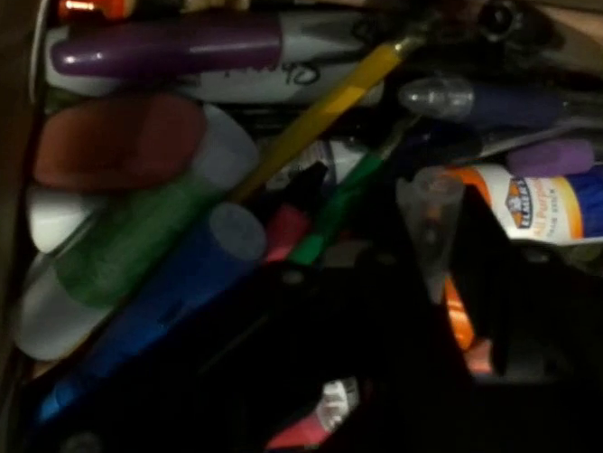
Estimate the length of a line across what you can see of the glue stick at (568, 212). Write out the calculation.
Physical span ≈ 2.1 cm
Edges: (568, 176), (568, 245)
Span in the image = 245 - 176 = 69 px
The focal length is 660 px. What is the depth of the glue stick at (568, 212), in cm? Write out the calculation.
Depth = focal length × physical span / span in the image = 660 × 2.1 / 69 = 20.1 cm
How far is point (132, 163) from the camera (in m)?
0.144
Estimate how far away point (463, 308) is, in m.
0.158
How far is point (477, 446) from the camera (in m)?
0.074
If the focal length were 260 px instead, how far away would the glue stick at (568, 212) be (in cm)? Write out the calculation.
Depth = focal length × physical span / span in the image = 260 × 2.1 / 69 = 7.9 cm
